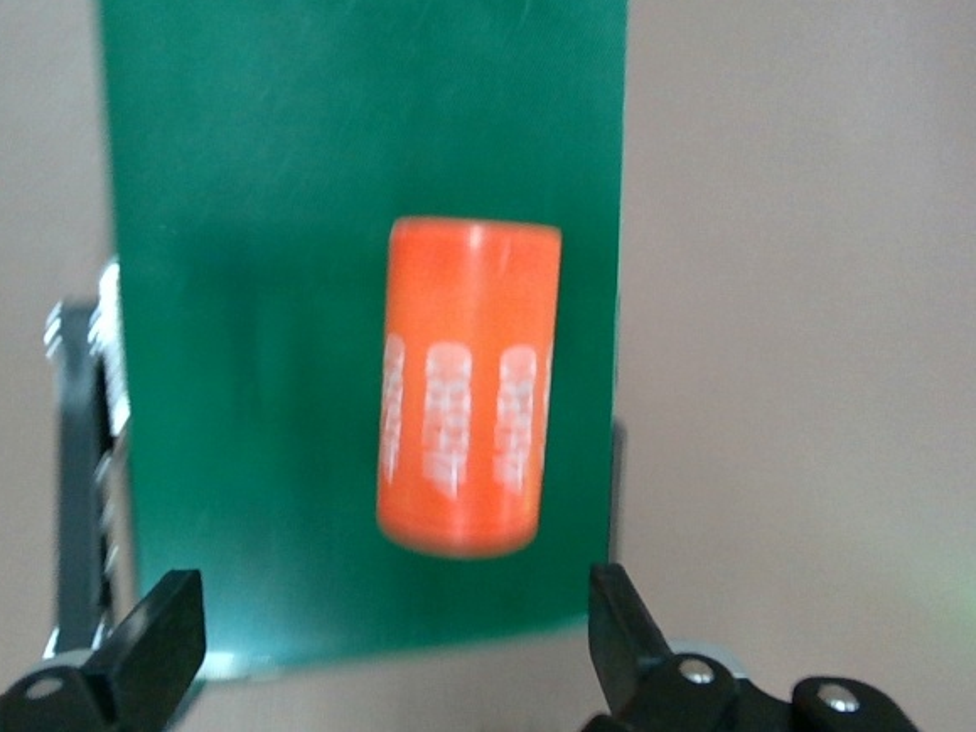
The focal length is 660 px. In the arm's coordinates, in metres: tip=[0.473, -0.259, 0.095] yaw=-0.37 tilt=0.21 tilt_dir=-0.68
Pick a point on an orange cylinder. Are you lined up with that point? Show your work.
Orange cylinder: at (467, 410)
Going straight down, the gripper lands at: (383, 513)
Gap right in the image: about 0.019 m
Gap up in the image: about 0.042 m
Image right, in the arm's axes = (cos(yaw), sin(yaw)) = (cos(-0.37), sin(-0.37)) = (0.932, -0.362)
Image up, in the arm's axes = (-sin(yaw), cos(yaw)) = (0.362, 0.932)
Move = gap right * image right + gap up * image up = 0.019 * (0.932, -0.362) + 0.042 * (0.362, 0.932) = (0.033, 0.032) m
New position = tip + move = (0.473, -0.259) + (0.033, 0.032) = (0.506, -0.227) m
Distance to move = sqrt(0.033^2 + 0.032^2) = 0.046 m
Lined up (within 0.02 m)? 0.046 >= 0.02, so no
